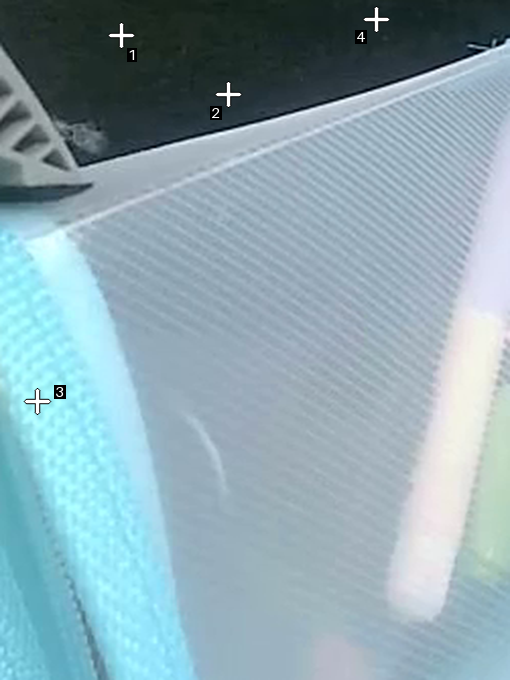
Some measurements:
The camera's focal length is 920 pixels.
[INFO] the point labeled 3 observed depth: 111 millimeters
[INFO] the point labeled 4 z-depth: 258 millimeters
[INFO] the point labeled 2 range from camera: 258 millimeters
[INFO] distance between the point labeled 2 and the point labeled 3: 166 millimeters
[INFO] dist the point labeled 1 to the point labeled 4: 72 millimeters
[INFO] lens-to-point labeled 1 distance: 255 millimeters
